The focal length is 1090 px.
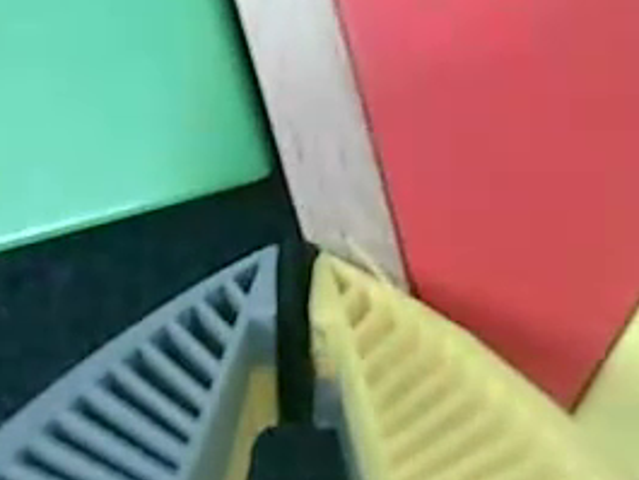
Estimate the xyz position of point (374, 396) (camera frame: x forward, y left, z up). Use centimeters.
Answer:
(10.2, -0.5, -1.4)

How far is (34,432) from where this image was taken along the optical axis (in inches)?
3.79

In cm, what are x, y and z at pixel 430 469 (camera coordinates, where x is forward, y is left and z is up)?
(9.3, -0.9, -1.9)

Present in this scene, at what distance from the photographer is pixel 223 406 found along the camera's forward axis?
103 mm

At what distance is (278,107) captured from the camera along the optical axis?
12.2 centimetres

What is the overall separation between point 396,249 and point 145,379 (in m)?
0.034

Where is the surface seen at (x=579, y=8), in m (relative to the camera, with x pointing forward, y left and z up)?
(0.117, -0.028, 0.025)

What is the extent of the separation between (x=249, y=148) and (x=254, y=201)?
0.034ft

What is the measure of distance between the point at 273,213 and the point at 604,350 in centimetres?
4.1

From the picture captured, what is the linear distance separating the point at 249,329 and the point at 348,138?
25mm

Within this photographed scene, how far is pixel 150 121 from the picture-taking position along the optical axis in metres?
0.117

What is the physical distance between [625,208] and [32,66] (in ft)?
0.218

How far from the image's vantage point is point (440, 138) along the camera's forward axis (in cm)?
12.2

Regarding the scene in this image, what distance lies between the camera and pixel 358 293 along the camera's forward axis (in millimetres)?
116

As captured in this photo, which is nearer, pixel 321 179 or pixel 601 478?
pixel 601 478

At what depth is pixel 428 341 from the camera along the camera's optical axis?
0.353 ft

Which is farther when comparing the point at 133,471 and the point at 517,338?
the point at 517,338

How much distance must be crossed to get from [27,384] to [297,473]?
3.4 cm

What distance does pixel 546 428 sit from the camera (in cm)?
9.5

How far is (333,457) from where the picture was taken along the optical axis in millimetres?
133

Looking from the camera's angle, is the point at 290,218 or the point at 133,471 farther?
the point at 290,218
